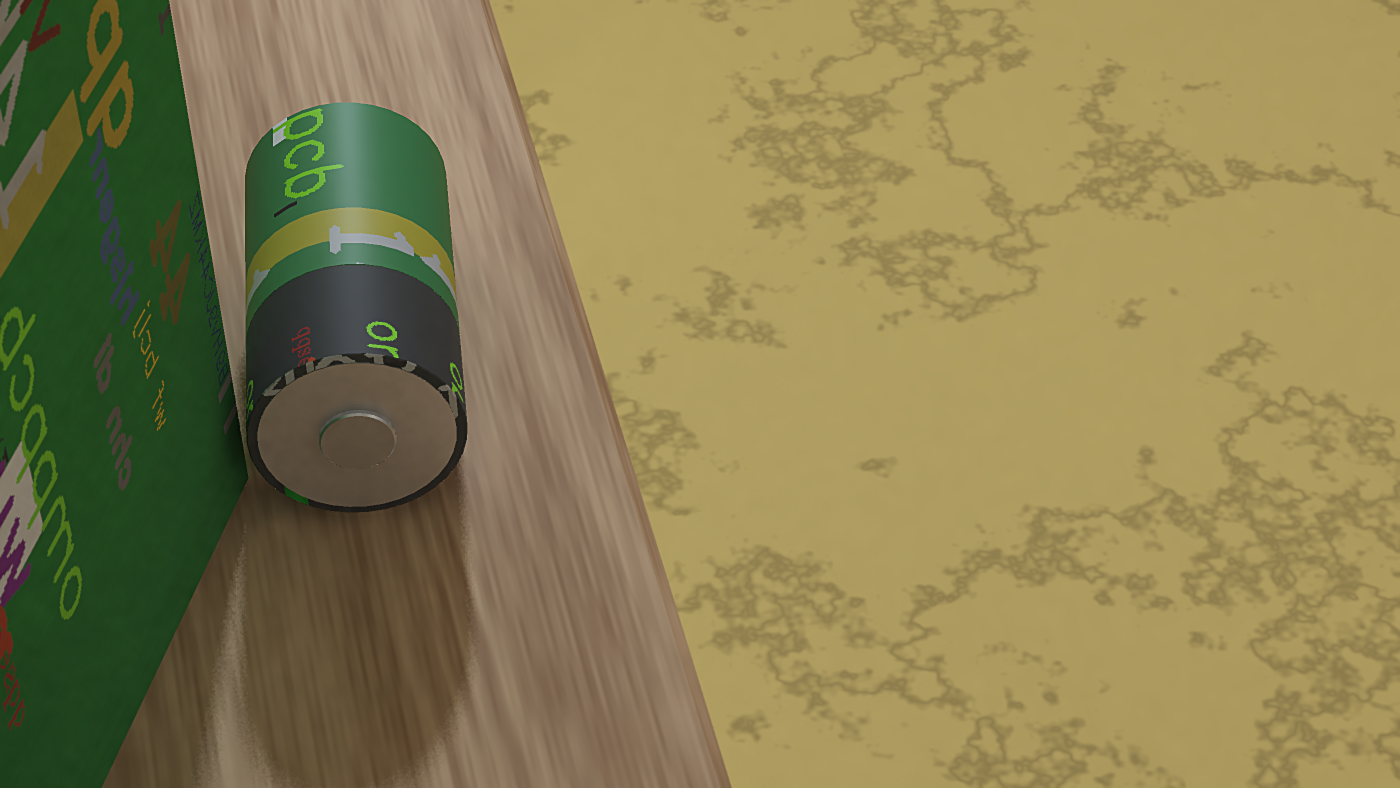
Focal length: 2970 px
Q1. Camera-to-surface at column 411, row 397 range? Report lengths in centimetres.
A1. 44.0 cm.

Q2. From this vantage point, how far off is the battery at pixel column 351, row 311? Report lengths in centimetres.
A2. 44.0 cm.

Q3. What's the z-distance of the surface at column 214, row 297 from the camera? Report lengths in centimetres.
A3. 43.3 cm.

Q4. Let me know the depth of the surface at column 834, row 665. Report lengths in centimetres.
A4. 145.6 cm.

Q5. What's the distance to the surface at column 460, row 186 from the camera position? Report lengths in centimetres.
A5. 51.3 cm.

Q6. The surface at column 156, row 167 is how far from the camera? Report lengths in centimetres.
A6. 40.3 cm.

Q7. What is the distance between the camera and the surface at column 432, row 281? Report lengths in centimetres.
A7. 45.5 cm.

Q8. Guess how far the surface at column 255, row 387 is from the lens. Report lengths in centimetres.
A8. 44.0 cm.

